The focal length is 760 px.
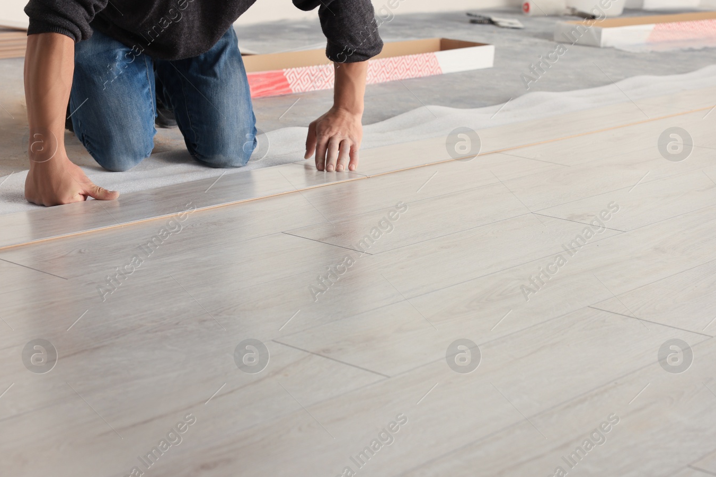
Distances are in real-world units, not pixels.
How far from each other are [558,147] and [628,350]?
124cm

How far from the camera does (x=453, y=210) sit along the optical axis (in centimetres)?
163

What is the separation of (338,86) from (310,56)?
1.65 metres

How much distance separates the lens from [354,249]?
4.59ft

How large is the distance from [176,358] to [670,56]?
4.03m

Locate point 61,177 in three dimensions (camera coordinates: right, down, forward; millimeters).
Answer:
(-632, -130, 1622)

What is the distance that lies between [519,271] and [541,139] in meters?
1.06

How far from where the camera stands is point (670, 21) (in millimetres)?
5397

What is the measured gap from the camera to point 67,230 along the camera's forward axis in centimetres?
148

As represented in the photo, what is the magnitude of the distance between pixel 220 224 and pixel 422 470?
88 cm

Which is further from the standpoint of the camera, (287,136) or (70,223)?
(287,136)

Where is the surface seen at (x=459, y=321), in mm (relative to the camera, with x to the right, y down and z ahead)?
(148, 121, 1107)

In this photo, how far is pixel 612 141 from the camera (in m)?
2.23

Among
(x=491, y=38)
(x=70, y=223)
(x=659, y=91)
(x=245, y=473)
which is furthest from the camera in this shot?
(x=491, y=38)

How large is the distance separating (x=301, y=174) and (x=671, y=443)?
1.24 m

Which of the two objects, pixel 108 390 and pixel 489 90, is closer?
pixel 108 390

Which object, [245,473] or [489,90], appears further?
[489,90]

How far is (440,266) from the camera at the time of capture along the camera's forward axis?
1320 mm

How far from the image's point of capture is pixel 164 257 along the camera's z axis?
4.51 feet

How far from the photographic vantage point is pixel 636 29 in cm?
481

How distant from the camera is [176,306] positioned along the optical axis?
1164 mm

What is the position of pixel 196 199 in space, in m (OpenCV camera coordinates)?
(-0.36, -0.09, 1.70)

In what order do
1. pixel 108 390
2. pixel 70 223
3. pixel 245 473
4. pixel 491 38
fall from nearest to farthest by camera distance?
pixel 245 473
pixel 108 390
pixel 70 223
pixel 491 38
